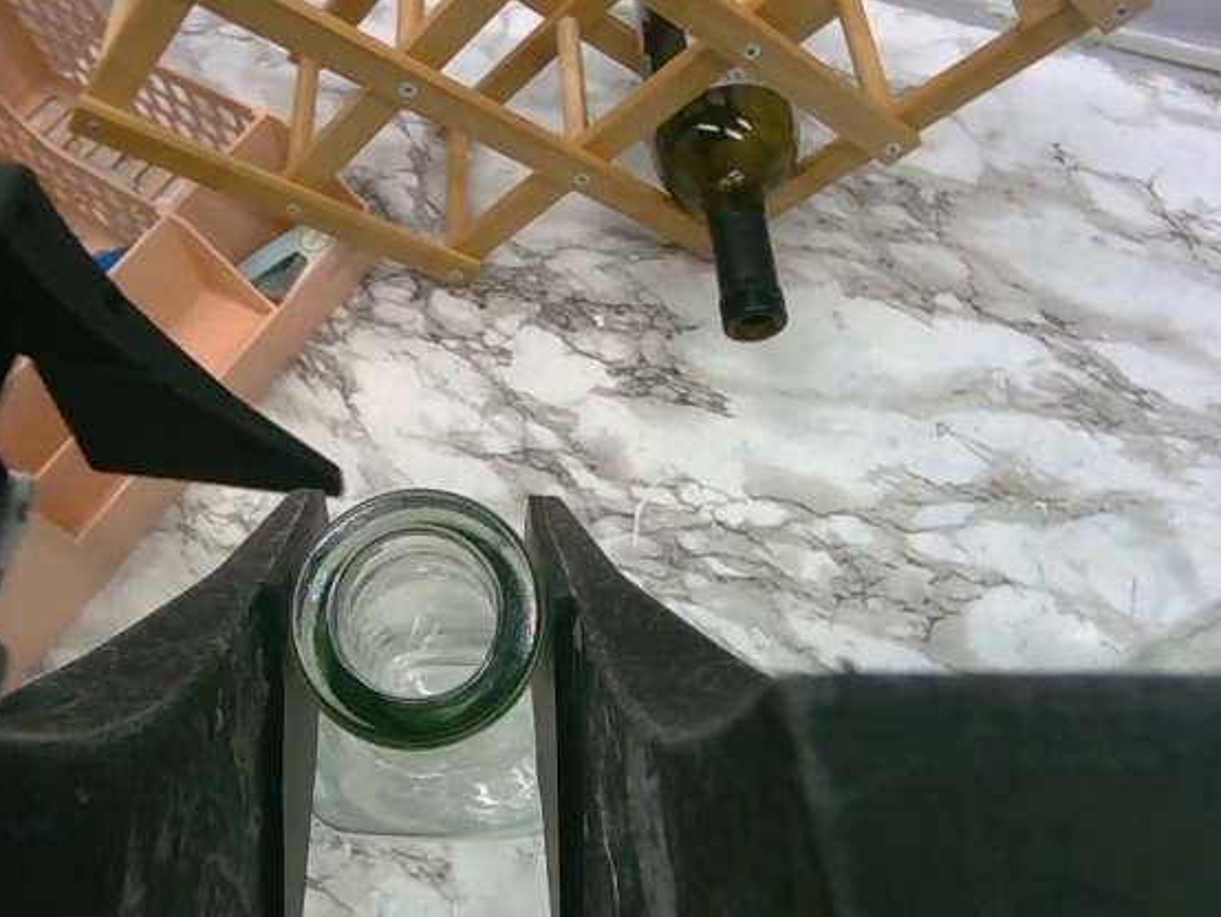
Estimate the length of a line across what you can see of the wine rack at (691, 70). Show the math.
Actual size ≈ 41.9 cm
Edges: (95, 70), (1019, 70)
Size in pixels = 1019 - 95 = 924 px
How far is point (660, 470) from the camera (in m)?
0.49
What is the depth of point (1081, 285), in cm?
50.9
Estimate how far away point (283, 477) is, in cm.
26.9
